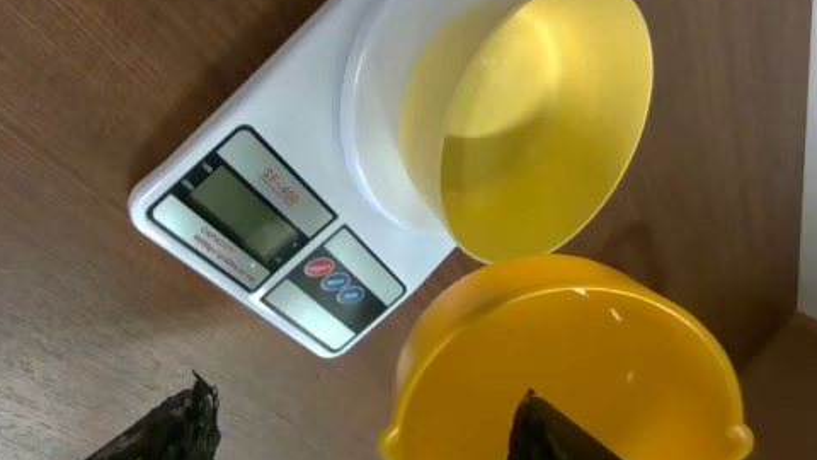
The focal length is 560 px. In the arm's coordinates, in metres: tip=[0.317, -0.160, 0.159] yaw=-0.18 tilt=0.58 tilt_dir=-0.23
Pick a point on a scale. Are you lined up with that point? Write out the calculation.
Scale: at (281, 207)
Going straight down, the gripper lands at: (135, 142)
Offset right in the picture ~ 0.052 m
Offset up in the picture ~ -0.033 m
Picture right, in the arm's axes = (cos(yaw), sin(yaw)) = (cos(-0.18), sin(-0.18)) = (0.984, -0.179)
Picture up, in the arm's axes = (-sin(yaw), cos(yaw)) = (0.179, 0.984)
Move = offset right * picture right + offset up * picture up = 0.052 * (0.984, -0.179) + (-0.033) * (0.179, 0.984) = (0.045, -0.042) m
Target = tip + move = (0.317, -0.160) + (0.045, -0.042) = (0.362, -0.202) m
Distance to move = sqrt(0.045**2 + (-0.042)**2) = 0.062 m
Lined up (within 0.02 m)? 0.062 >= 0.02, so no
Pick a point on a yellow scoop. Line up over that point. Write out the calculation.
Yellow scoop: at (528, 96)
Going straight down, the gripper lands at: (135, 142)
Offset right in the picture ~ 0.175 m
Offset up in the picture ~ 0.006 m
Picture right, in the arm's axes = (cos(yaw), sin(yaw)) = (cos(-0.18), sin(-0.18)) = (0.984, -0.179)
Picture up, in the arm's axes = (-sin(yaw), cos(yaw)) = (0.179, 0.984)
Move = offset right * picture right + offset up * picture up = 0.175 * (0.984, -0.179) + 0.006 * (0.179, 0.984) = (0.173, -0.025) m
Target = tip + move = (0.317, -0.160) + (0.173, -0.025) = (0.490, -0.185) m
Distance to move = sqrt(0.173**2 + (-0.025)**2) = 0.175 m
Lined up to begin with (within 0.02 m)? 0.175 >= 0.02, so no
